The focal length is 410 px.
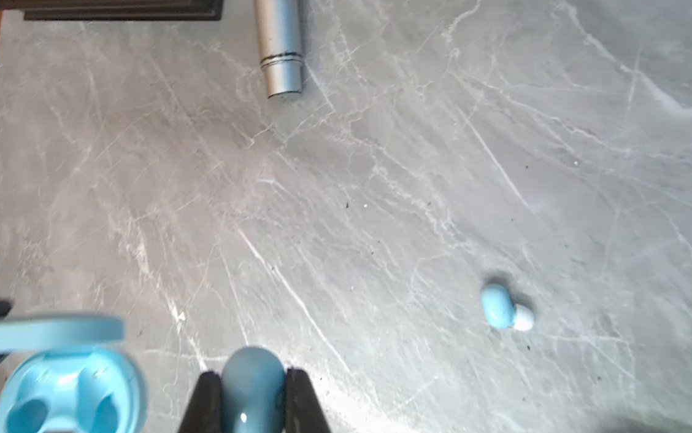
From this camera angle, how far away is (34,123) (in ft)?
1.355

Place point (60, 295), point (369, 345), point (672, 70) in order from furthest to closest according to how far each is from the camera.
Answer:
point (60, 295) > point (369, 345) > point (672, 70)

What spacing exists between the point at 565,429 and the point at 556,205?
4.21 inches

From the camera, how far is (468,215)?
26.7 centimetres

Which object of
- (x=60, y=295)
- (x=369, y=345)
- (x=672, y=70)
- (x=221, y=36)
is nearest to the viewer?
(x=672, y=70)

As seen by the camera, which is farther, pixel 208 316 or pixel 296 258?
pixel 208 316

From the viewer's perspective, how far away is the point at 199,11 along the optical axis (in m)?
0.311

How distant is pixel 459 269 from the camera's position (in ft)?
0.888

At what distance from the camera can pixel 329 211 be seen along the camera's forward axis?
295 mm

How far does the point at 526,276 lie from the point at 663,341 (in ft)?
0.191

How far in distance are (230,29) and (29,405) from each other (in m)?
0.275

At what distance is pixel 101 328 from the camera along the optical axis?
0.130 meters

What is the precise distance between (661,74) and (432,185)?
118mm

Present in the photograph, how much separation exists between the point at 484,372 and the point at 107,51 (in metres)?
0.408

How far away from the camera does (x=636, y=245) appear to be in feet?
0.800

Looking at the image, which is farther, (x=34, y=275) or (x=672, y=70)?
(x=34, y=275)

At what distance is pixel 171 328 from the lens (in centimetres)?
34.8

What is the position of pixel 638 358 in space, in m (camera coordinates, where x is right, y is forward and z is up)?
(0.135, 0.247, -0.060)

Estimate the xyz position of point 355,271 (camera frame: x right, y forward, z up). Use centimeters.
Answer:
(0.3, 29.1, -3.3)

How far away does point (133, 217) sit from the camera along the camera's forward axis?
1.181ft

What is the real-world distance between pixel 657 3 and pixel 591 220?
0.348 feet

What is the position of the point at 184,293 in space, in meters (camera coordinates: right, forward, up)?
(-0.139, 0.342, -0.061)

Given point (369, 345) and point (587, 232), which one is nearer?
point (587, 232)
